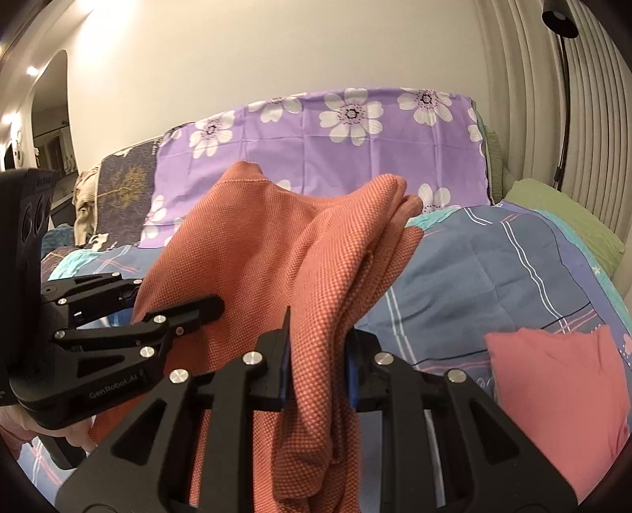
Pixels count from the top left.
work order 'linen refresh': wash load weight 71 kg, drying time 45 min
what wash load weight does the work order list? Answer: the work order lists a wash load weight of 71 kg.
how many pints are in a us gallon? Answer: 8 pints
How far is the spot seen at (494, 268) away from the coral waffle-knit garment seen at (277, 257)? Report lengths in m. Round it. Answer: 0.45 m
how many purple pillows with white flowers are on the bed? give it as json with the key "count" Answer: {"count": 1}
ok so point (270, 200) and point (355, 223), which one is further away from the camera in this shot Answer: Point (270, 200)
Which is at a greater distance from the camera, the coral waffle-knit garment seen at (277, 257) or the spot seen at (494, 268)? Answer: The spot seen at (494, 268)
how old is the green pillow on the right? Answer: i can't tell its age from a photo.
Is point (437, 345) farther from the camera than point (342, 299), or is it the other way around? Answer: Point (437, 345)
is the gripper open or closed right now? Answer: it's partly closed, with fabric held between its jaws.
